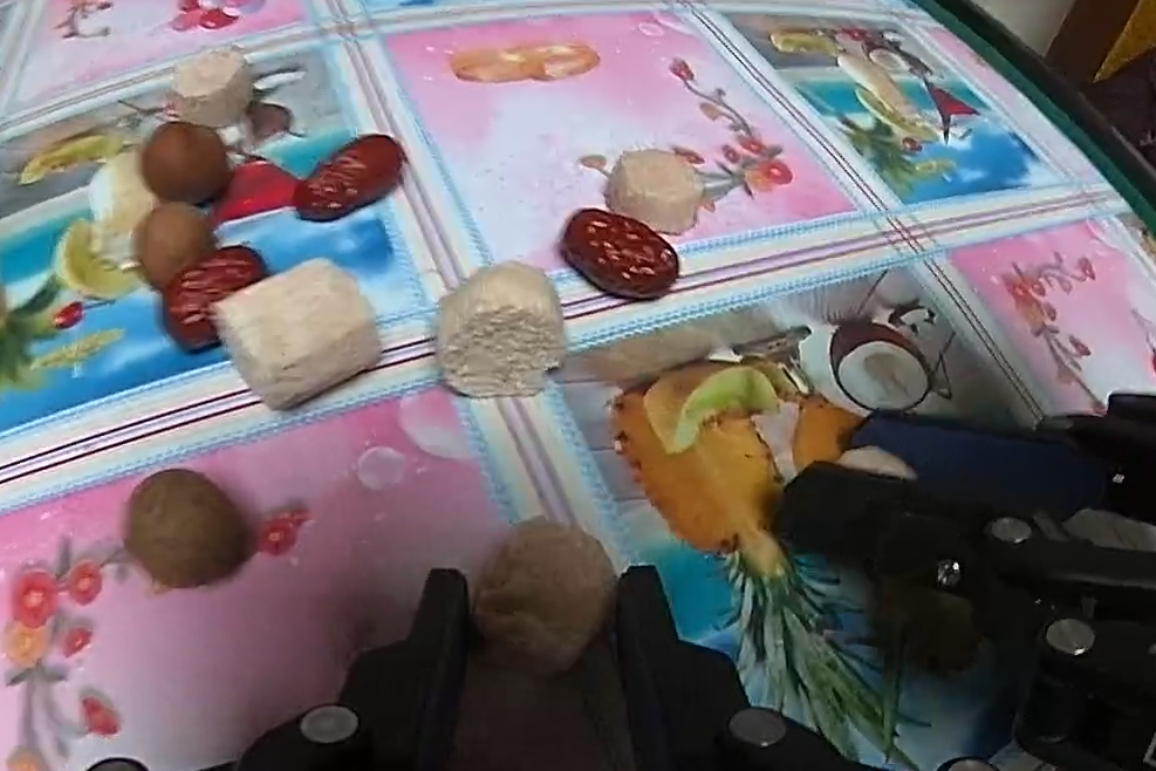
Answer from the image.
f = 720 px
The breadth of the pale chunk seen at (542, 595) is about 2.1 cm.
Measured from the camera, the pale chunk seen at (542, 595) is 10.6 cm away.
